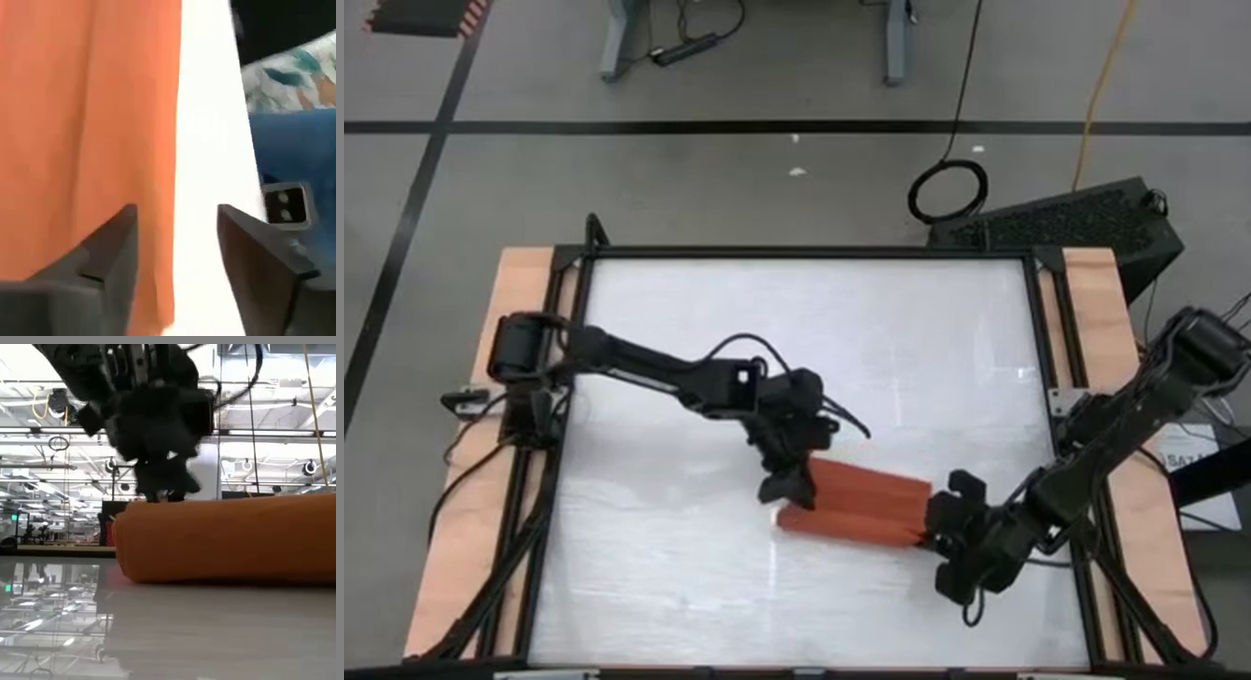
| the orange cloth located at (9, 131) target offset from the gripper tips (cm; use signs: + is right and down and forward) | -8, -2, 5 |
